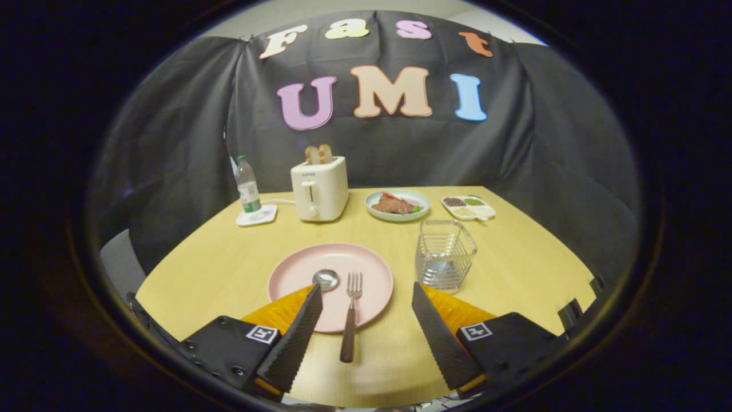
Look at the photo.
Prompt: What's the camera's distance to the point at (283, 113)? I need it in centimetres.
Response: The point at (283, 113) sits 68.4 cm from the camera.

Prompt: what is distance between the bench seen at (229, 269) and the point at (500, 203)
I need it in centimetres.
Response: The direct distance between the bench seen at (229, 269) and the point at (500, 203) works out to 85.0 cm.

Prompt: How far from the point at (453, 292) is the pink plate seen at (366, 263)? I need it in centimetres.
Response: The straight-line distance between the pink plate seen at (366, 263) and the point at (453, 292) is 16.4 cm.

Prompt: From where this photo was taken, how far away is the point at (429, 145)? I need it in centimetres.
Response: Along the camera's viewing axis, the point at (429, 145) is 74.5 cm out.

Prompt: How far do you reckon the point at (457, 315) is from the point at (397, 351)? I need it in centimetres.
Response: The distance from the point at (457, 315) to the point at (397, 351) is 15.5 cm.

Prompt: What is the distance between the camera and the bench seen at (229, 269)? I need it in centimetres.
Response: The estimated depth of the bench seen at (229, 269) from the camera is 29.8 cm.

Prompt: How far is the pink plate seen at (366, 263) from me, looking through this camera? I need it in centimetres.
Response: The depth of the pink plate seen at (366, 263) is 33.1 cm.

